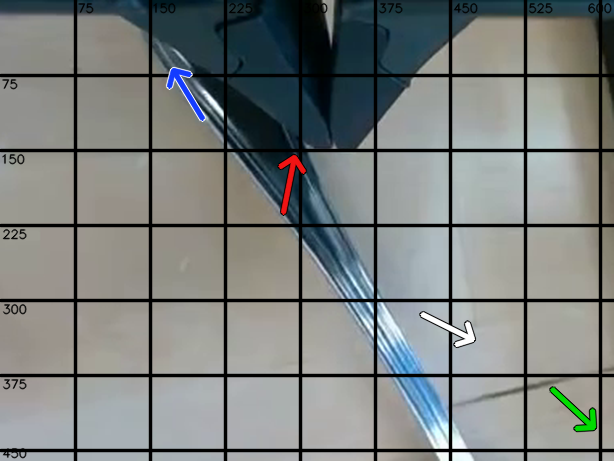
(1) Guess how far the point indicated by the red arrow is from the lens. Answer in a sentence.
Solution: The distance between the lens and the point indicated by the red arrow is 11cm.
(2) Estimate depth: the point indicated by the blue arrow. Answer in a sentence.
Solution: From the viewpoint of this photo, the point indicated by the blue arrow is 11cm away.
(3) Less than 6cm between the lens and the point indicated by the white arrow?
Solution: nope
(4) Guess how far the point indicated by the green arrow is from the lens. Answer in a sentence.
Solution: In this image, the depth of the point indicated by the green arrow is roughly 12cm.
